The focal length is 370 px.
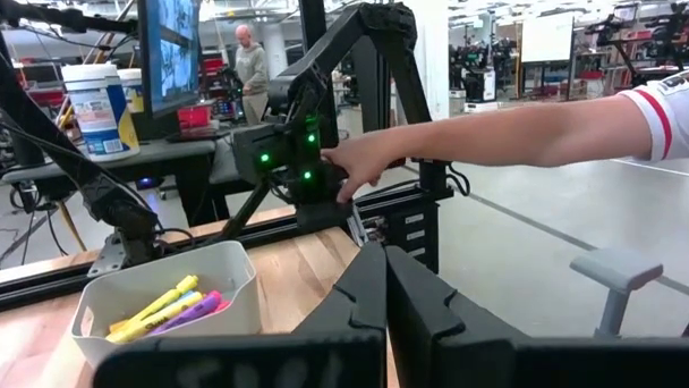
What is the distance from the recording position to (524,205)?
2786 mm

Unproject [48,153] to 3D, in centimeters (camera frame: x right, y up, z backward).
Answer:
(-42.8, 5.8, -53.7)

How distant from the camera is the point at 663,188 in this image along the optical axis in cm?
281.3

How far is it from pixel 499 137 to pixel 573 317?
5.147ft

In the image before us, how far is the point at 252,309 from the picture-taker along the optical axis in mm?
450

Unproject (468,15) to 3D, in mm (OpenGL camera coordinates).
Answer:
(1544, 2220, -4508)

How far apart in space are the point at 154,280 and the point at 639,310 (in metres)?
1.976

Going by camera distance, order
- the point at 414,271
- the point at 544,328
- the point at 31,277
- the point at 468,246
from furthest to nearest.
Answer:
the point at 468,246, the point at 544,328, the point at 31,277, the point at 414,271

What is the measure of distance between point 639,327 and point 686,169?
8.325 ft

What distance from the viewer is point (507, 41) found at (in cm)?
445.5

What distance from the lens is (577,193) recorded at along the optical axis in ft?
9.562

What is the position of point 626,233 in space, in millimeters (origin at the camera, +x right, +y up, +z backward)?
(1782, -247, -2248)

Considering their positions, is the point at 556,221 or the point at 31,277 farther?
the point at 556,221

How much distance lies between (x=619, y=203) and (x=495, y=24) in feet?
9.220

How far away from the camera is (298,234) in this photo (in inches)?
28.78

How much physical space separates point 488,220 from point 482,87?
264.9 centimetres

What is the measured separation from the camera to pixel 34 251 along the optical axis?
2.758 m

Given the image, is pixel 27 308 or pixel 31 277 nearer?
pixel 27 308

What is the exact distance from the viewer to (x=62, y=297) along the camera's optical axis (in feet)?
1.971

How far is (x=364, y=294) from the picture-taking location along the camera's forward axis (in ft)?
0.239

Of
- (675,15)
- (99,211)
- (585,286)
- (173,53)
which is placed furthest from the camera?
(675,15)

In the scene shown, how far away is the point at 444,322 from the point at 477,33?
5213mm

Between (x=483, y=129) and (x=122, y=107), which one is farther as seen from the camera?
(x=122, y=107)
